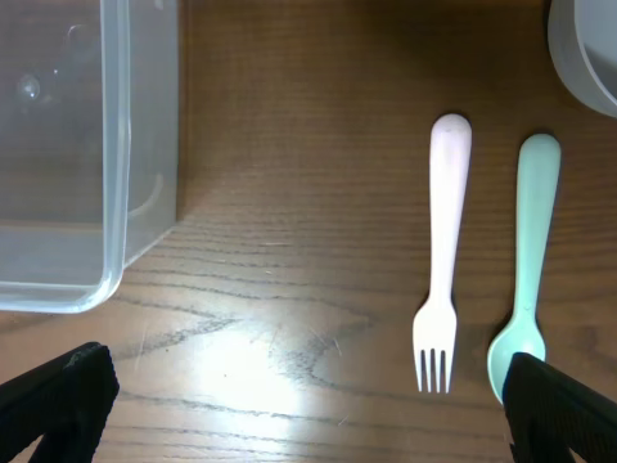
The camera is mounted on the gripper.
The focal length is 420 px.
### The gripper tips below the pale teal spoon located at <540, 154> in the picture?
Yes.

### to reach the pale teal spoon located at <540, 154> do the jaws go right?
yes

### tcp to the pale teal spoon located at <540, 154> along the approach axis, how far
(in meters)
Looks like 0.152 meters.

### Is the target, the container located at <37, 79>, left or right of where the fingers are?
Hmm, left.

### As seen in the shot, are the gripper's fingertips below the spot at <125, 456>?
No.

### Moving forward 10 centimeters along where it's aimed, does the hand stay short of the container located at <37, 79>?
yes

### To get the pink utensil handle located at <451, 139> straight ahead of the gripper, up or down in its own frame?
It's up.

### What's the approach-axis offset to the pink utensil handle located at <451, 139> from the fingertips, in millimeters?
Approx. 156 millimeters.

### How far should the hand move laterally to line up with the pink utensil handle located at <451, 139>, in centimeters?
I'd say 8.0 centimeters to the right.

